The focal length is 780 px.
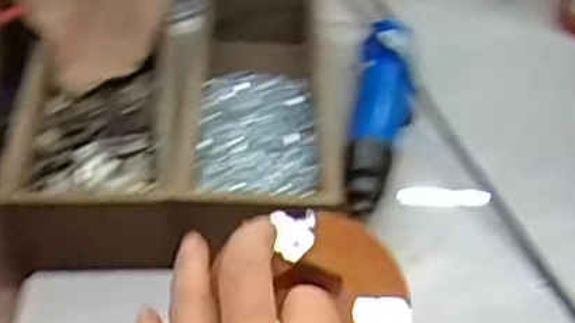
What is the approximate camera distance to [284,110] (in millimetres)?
599

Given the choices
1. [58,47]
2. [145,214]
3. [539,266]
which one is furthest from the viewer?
[58,47]

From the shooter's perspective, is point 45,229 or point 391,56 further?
point 391,56

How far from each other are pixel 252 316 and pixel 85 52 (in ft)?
1.247

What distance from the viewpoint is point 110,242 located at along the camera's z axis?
493mm

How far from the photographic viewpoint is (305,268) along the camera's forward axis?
31.9 cm

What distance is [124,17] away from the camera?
577 millimetres

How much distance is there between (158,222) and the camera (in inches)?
18.67

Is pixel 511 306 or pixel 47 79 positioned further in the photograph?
pixel 47 79

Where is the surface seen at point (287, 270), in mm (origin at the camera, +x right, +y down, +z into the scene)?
(0, 44, 319)

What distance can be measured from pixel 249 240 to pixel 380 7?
1.589 ft

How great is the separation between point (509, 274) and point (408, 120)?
6.18 inches

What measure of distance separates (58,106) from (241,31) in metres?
0.186

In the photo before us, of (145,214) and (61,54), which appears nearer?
(145,214)

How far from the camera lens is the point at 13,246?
50.2 cm

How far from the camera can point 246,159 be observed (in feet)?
1.834

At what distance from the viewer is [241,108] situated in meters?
0.598

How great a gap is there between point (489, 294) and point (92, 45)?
1.106 feet

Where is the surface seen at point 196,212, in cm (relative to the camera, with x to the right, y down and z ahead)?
(-5.4, 3.0, 46.5)

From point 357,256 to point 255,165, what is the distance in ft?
0.803

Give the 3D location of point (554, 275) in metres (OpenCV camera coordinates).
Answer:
(0.176, 0.075, 0.526)

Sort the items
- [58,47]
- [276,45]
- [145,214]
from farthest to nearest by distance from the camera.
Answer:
[276,45] > [58,47] > [145,214]

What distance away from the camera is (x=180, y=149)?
52.2cm
